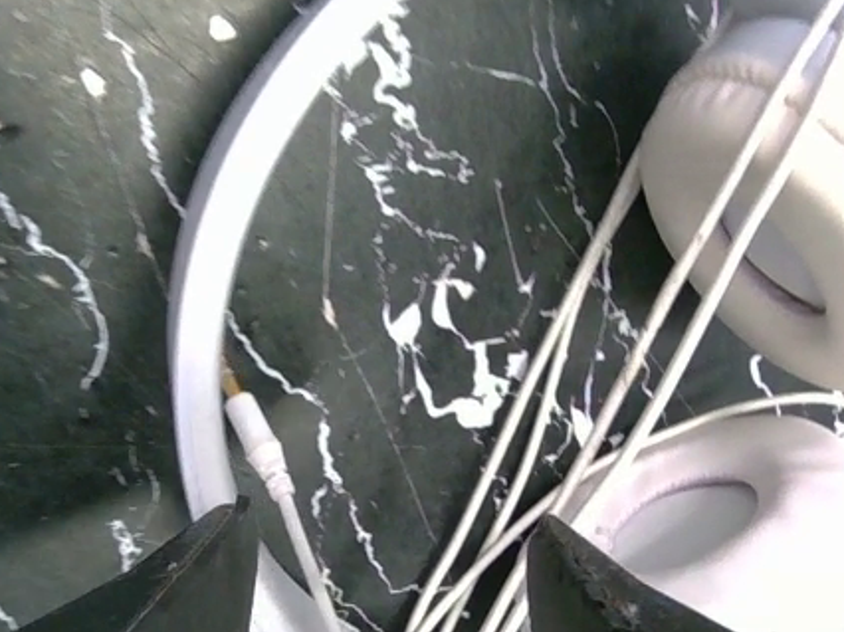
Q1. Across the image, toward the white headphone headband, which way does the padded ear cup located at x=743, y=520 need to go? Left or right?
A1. left

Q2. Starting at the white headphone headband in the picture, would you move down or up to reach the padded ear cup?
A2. down

